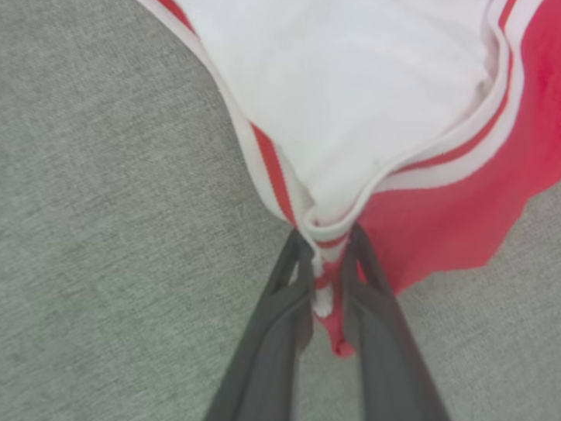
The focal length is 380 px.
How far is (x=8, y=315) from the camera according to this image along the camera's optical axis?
14.0 cm

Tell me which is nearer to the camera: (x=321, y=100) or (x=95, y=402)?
(x=321, y=100)

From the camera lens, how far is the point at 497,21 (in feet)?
0.394

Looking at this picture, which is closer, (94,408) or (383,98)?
(383,98)

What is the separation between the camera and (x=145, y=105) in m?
0.137

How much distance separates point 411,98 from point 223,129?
0.065m

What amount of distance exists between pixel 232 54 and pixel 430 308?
0.378 feet

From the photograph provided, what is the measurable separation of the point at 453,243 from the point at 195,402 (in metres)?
0.108

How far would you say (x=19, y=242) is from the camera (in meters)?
0.139

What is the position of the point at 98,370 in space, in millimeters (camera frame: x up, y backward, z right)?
(-55, -140, -62)

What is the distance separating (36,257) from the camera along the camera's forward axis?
0.457ft

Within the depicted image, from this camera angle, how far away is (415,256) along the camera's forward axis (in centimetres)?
12.6

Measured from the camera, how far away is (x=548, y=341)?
0.463 feet

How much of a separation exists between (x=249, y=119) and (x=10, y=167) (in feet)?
0.270

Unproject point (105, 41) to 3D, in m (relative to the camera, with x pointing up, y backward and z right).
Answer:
(0.058, -0.137, -0.059)

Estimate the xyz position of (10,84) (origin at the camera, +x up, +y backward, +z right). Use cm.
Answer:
(4.2, -13.9, -9.0)

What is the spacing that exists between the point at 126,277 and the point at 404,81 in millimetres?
114

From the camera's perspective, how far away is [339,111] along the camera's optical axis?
0.118 m

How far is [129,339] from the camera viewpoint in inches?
5.47
